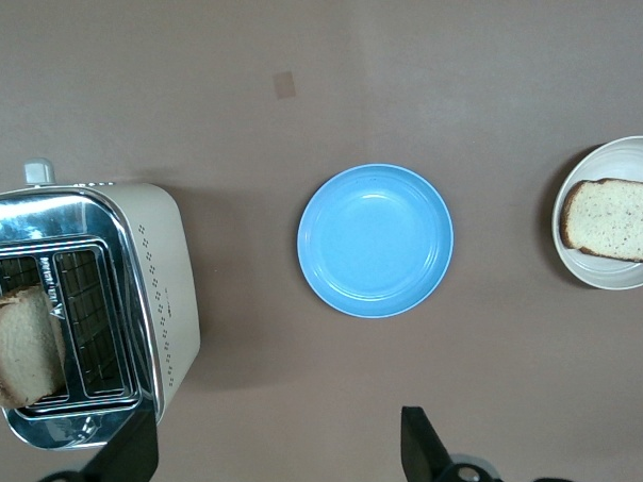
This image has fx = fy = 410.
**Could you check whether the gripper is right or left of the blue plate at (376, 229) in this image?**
Left

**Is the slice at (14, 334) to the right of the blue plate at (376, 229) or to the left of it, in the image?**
Left

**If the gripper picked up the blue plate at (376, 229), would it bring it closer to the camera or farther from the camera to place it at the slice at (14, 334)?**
Closer

